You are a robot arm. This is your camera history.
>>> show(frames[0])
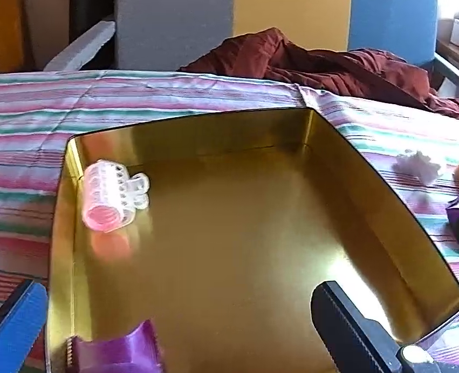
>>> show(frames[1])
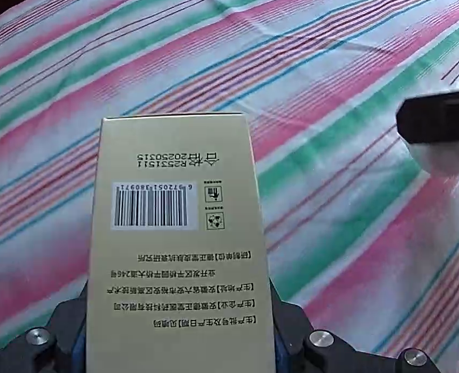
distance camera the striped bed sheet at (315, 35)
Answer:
Approx. 22.8 cm
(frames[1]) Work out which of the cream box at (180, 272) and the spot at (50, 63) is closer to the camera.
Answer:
The cream box at (180, 272)
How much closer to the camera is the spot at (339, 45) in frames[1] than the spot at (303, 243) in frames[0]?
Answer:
6.5 cm
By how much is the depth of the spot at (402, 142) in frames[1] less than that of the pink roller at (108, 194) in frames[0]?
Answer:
8.6 cm
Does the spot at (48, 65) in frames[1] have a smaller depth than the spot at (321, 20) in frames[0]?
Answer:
Yes
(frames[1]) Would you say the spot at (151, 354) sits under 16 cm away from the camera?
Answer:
Yes
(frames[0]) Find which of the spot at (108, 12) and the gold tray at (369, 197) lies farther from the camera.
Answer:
The spot at (108, 12)
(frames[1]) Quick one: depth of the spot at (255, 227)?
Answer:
Approx. 9.8 cm
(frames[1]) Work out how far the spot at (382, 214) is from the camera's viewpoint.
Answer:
Approx. 16.3 cm
